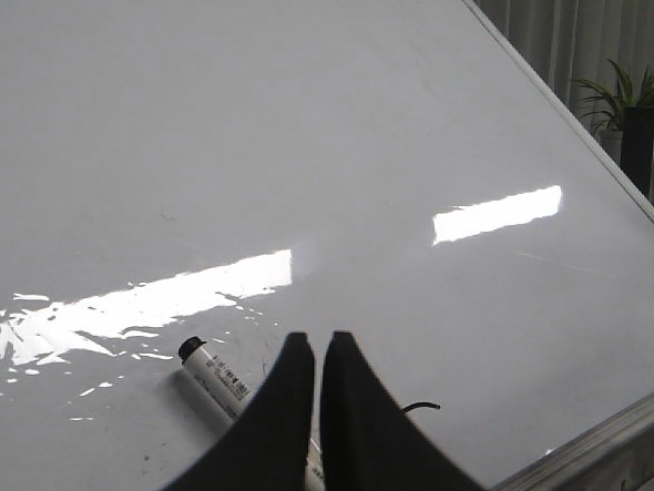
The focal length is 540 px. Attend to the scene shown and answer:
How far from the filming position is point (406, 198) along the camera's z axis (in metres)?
0.443

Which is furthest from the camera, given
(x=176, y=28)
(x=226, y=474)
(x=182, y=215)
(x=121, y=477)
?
(x=176, y=28)

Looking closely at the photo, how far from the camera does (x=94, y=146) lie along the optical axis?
344 mm

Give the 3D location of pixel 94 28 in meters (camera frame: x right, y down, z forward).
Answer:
(-0.172, -0.161, 0.399)

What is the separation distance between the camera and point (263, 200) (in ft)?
1.241

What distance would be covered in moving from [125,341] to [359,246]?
0.172 meters

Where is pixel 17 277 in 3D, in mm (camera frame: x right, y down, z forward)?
(-160, 16, 285)

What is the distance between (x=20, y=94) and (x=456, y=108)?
0.389 metres

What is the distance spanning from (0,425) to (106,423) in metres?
0.045

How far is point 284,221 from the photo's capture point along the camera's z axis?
1.237ft

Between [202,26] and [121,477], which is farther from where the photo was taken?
[202,26]

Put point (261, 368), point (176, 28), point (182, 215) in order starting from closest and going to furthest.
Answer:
point (261, 368)
point (182, 215)
point (176, 28)

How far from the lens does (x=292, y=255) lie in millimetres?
364

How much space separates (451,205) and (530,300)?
0.321ft

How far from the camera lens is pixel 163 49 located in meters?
0.418

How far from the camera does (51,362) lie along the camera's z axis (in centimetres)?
27.1

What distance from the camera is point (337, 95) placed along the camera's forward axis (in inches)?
18.84

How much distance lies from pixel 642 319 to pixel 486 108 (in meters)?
0.250

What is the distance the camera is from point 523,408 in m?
0.376

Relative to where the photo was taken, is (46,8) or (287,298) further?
(46,8)

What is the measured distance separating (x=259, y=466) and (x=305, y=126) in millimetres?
389

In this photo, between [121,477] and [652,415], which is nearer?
[121,477]

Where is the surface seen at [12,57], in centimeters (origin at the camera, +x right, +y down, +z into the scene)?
(-20.7, -12.4, 35.5)
